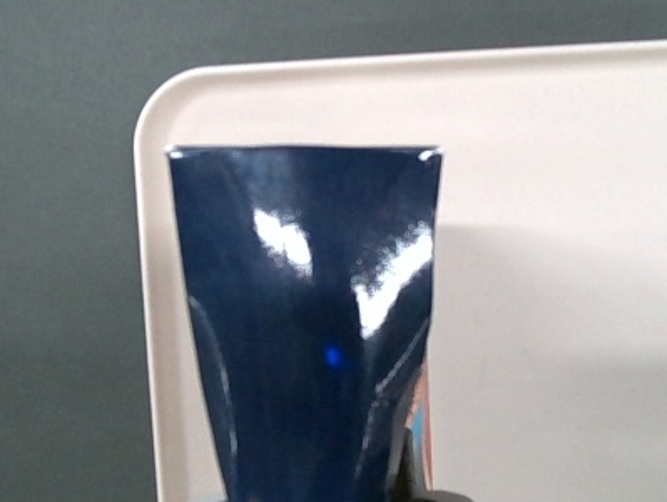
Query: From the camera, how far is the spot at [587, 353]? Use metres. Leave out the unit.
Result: 0.269
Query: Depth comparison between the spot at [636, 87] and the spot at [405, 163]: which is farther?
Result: spot at [636, 87]
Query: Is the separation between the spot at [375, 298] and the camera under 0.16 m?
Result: yes
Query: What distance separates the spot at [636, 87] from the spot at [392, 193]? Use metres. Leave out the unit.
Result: 0.199
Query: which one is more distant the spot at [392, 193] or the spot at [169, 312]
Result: spot at [169, 312]
